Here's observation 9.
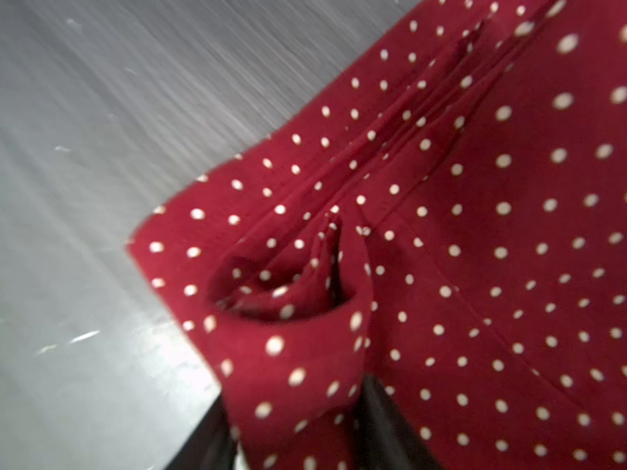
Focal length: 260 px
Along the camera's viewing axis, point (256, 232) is 104 mm out.
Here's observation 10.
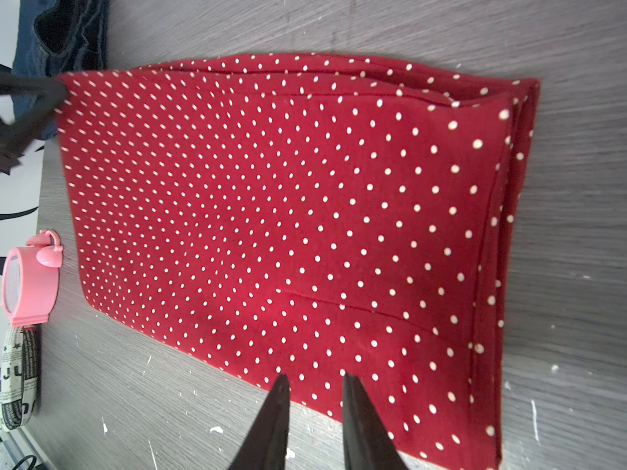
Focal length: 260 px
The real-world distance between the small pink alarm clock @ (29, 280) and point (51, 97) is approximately 288 mm.
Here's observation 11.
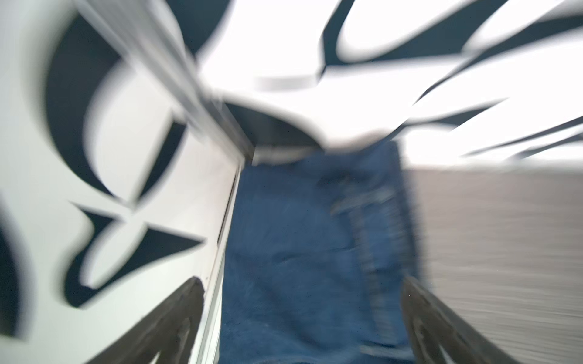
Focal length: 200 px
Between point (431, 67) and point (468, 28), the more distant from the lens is point (431, 67).
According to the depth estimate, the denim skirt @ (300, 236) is 227 mm from the camera.
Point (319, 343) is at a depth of 186 mm.
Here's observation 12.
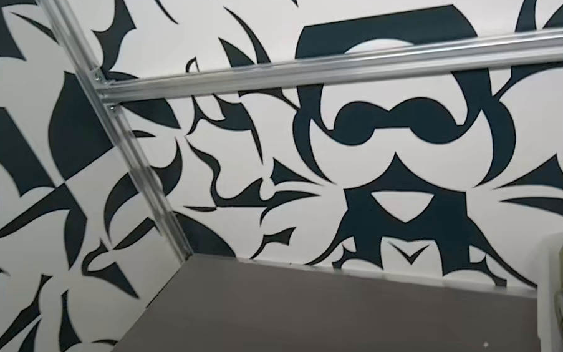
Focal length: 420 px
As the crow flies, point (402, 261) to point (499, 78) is 397 mm.
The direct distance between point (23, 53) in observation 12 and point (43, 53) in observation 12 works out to 34 mm.
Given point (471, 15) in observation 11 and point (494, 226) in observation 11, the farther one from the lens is point (494, 226) in observation 11.
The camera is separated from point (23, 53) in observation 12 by 838 mm.
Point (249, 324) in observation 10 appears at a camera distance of 201 mm.
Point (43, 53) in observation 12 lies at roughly 865 mm from the camera.
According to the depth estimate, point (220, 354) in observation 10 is 211 mm from the camera.
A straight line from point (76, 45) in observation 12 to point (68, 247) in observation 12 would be 364 mm long.
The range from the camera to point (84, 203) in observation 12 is 936 mm.
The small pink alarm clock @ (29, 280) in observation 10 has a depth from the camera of 396 mm.
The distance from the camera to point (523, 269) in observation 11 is 221 mm.
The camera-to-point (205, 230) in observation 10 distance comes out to 231 mm.
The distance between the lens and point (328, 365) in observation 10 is 165 mm.
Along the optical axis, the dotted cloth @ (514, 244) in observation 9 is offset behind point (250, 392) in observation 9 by 52 mm.
